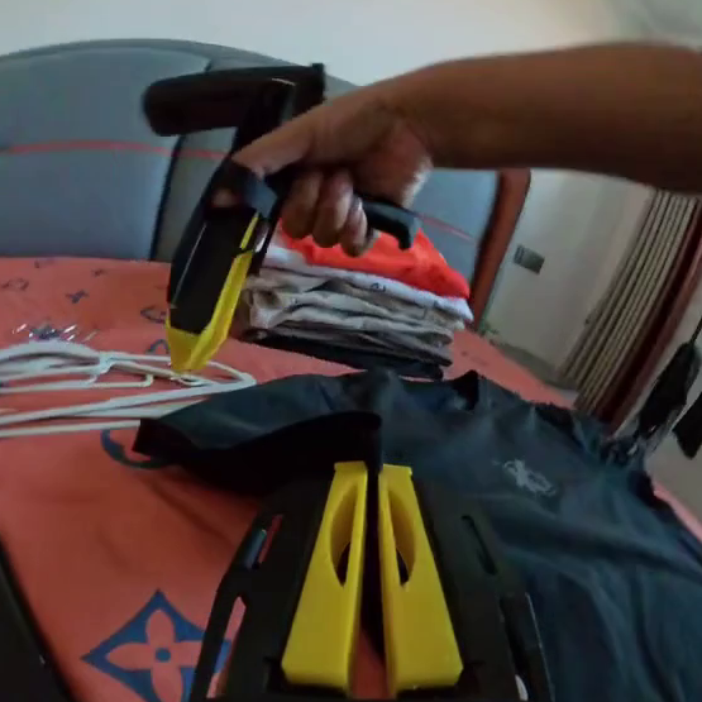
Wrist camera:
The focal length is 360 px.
> What's the camera depth reading for the black short-sleeve shirt seen at column 555, row 526? No need to be exact. Tell me briefly.
Estimated at 41 centimetres.
> I'm trying to figure out if the spot at column 172, row 387 or the orange patterned bedspread seen at column 62, row 526 is closer to the camera. Which? Reply in plain English.
The orange patterned bedspread seen at column 62, row 526, by the look of it.
> Is the spot at column 605, row 351 located more distant from the camera compared to the spot at column 272, row 606?
Yes.
